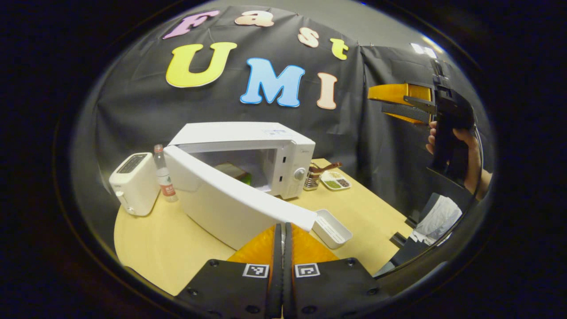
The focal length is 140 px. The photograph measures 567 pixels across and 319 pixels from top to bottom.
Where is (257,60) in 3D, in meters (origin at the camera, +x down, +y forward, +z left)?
(-0.614, 0.559, 0.137)

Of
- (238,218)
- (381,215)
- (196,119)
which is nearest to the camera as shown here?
(238,218)

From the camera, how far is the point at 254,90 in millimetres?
653

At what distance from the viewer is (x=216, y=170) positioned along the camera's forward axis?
0.193 meters

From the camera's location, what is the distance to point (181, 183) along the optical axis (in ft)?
0.756

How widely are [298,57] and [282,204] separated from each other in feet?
3.034

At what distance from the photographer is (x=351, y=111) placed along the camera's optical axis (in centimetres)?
95.4

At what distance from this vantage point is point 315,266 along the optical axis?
0.198 feet

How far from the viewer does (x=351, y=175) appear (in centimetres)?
113.3

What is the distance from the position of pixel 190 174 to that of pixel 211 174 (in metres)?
0.048

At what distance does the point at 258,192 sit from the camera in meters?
0.170

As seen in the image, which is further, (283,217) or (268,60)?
(268,60)

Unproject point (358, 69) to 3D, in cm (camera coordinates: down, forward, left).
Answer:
(-88.7, 80.8, -63.0)

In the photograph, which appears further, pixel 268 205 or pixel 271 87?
pixel 271 87

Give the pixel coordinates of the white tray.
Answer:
(332, 228)

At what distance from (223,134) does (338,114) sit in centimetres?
86.7

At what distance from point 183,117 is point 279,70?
580mm

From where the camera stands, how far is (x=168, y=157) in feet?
0.723
